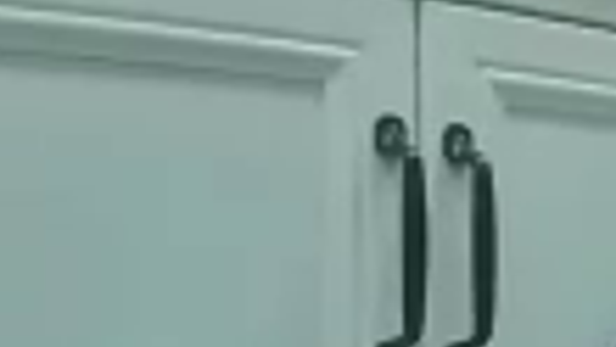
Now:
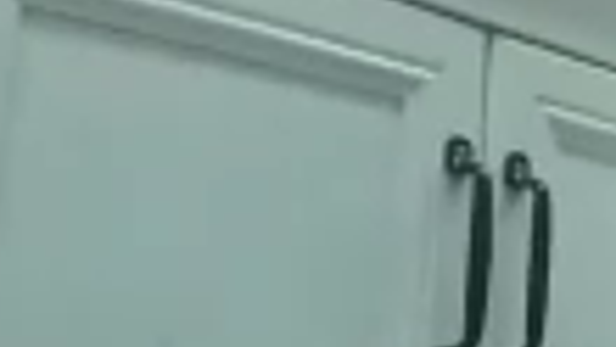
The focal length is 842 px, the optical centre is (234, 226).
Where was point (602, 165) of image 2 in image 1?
[561, 124]
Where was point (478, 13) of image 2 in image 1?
out of view
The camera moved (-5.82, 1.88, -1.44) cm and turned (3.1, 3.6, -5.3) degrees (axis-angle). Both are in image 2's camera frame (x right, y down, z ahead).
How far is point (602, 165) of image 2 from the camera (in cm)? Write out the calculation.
Match in image 1: (561, 124)
Lens distortion: too large to triangulate
Estimated depth ~ 45.1 cm
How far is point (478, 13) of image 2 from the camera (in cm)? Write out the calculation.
Match in image 1: out of view, so can't triangulate
Estimated depth ~ 41.4 cm
